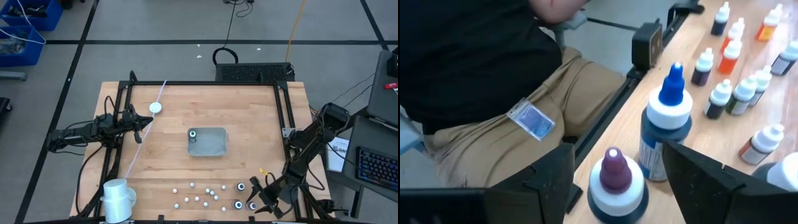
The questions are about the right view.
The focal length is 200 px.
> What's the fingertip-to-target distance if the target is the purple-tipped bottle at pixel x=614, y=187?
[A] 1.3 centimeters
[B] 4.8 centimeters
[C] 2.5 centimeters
[C]
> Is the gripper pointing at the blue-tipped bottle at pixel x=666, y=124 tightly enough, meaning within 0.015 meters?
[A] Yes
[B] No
[B]
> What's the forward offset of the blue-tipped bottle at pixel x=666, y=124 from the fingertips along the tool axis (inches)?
0.8 inches.
